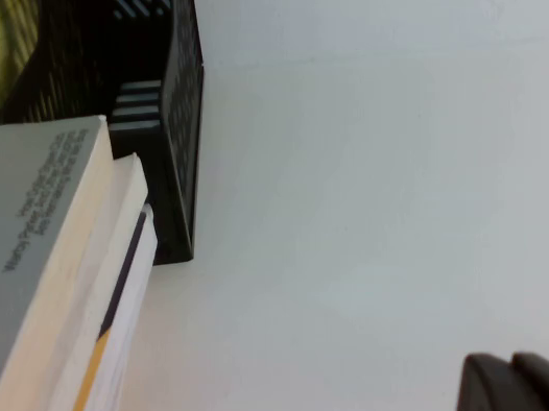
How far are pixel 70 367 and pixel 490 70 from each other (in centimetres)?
43.8

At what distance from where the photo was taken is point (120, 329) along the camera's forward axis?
24.2 centimetres

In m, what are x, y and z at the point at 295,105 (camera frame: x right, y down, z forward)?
(0.017, -0.079, 0.508)

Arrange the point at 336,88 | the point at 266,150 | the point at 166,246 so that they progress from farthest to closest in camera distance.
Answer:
1. the point at 336,88
2. the point at 266,150
3. the point at 166,246

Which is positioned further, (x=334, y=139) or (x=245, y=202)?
(x=334, y=139)

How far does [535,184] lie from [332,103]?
0.168 m

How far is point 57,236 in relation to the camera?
217 mm

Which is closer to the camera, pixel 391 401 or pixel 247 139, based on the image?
pixel 391 401

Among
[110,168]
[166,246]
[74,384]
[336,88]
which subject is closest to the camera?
[74,384]

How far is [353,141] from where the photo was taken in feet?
1.514

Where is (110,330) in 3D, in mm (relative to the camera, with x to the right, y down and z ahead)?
(-61, 47, 233)

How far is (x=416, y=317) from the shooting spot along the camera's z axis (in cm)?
32.5

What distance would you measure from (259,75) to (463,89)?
0.169 metres

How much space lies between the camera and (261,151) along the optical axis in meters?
0.460

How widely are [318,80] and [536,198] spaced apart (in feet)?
0.699

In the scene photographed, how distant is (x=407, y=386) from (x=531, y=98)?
291mm

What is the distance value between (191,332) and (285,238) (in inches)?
3.41

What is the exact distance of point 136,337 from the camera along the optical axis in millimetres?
329

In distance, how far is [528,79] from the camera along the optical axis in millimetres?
516

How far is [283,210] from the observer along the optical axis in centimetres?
40.3

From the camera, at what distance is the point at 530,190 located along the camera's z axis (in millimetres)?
404

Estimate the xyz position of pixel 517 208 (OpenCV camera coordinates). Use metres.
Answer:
(0.147, 0.002, 0.391)

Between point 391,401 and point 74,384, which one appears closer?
point 74,384
